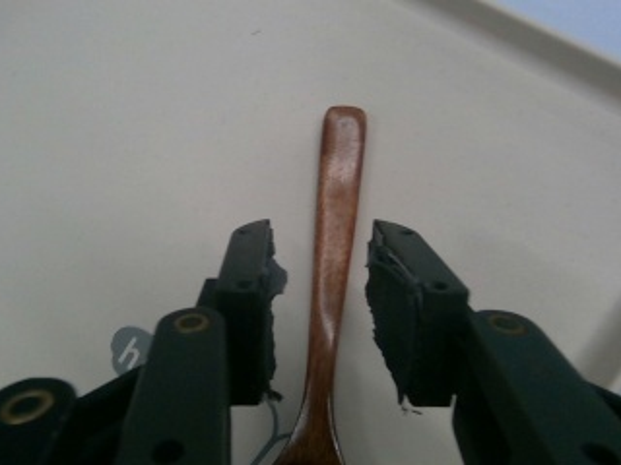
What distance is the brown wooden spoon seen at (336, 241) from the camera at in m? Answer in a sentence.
Along the camera's viewing axis, the brown wooden spoon seen at (336, 241) is 0.144 m out.

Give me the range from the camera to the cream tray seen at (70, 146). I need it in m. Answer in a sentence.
Along the camera's viewing axis, the cream tray seen at (70, 146) is 0.178 m out.

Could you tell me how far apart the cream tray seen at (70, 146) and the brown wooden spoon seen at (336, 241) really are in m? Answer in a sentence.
The cream tray seen at (70, 146) and the brown wooden spoon seen at (336, 241) are 0.125 m apart.

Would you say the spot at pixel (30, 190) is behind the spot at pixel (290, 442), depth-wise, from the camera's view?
yes

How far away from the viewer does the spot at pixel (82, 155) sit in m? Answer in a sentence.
In camera coordinates, the spot at pixel (82, 155) has a depth of 0.176 m.

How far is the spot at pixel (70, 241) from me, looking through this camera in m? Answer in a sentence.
Measured from the camera, the spot at pixel (70, 241) is 0.166 m away.

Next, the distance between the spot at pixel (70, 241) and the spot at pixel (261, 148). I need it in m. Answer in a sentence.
The distance separating the spot at pixel (70, 241) and the spot at pixel (261, 148) is roughly 0.086 m.

